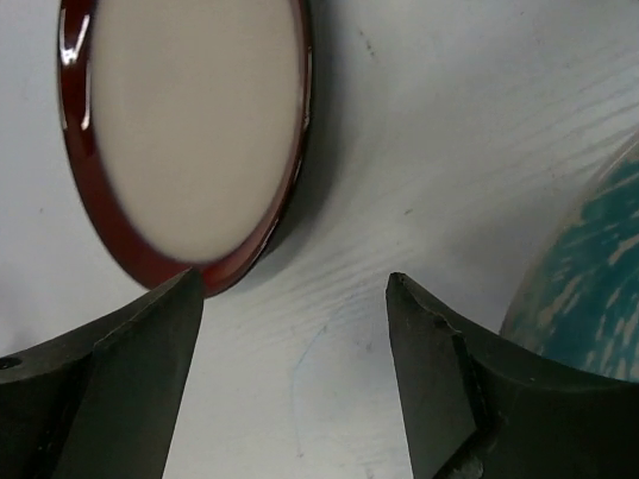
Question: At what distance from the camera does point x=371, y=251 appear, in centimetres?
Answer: 17.7cm

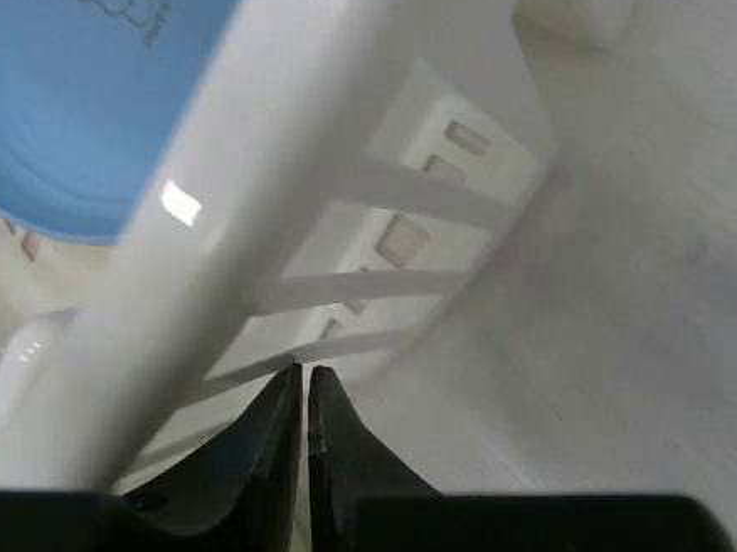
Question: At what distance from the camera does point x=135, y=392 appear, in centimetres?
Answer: 9.5cm

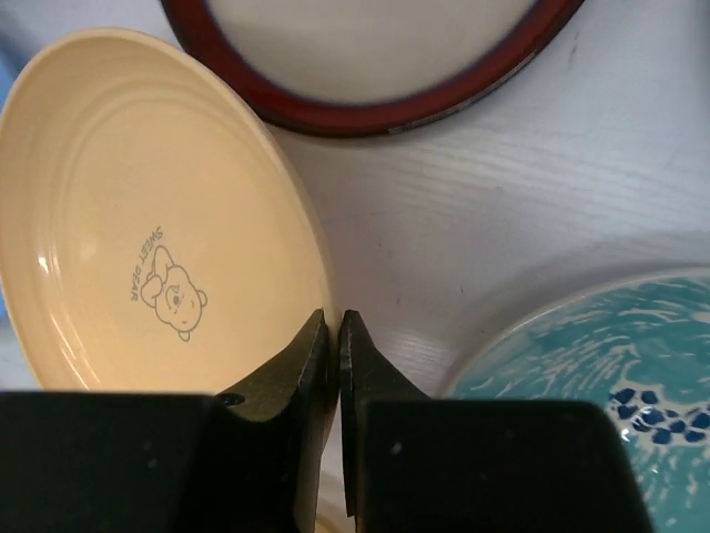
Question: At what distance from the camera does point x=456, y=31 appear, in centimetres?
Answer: 18.6cm

